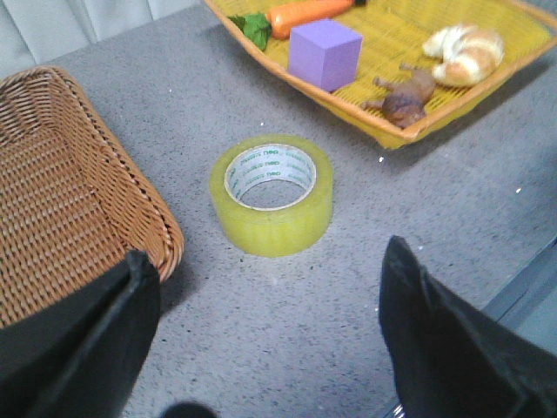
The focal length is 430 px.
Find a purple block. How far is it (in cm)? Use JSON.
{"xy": [325, 48], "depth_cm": 46.1}
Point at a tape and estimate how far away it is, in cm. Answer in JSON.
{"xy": [285, 230], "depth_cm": 35.1}
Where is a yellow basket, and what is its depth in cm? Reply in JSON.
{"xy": [395, 26], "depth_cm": 61.0}
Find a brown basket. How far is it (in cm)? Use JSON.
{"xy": [78, 204], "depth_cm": 42.1}
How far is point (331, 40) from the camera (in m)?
0.474
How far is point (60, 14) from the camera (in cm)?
60.8
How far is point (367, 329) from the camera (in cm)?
32.6
